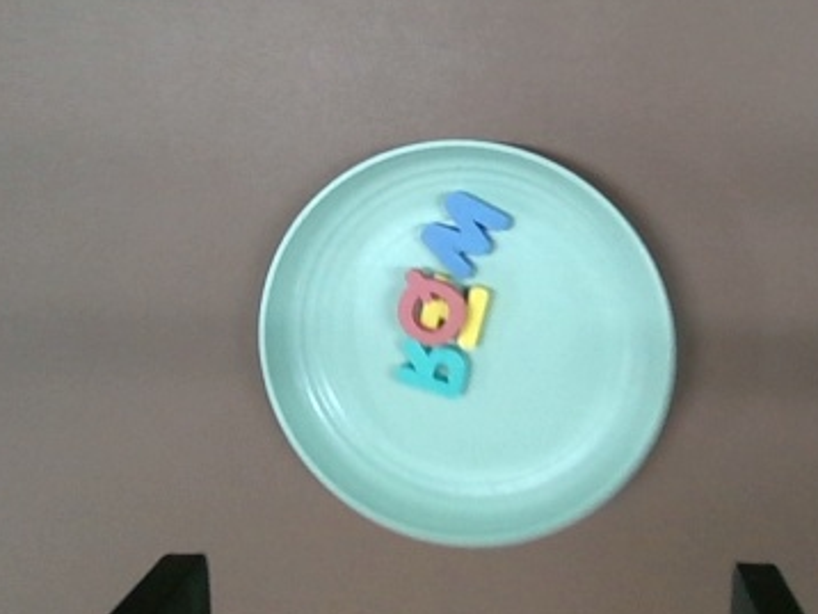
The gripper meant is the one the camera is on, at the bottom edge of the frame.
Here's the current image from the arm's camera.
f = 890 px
The mint green plate at pixel column 554, row 423 is on the left or the right of the end effector?
Answer: right
What's the camera depth reading for the mint green plate at pixel column 554, row 423 in cm?
Answer: 44.2 cm
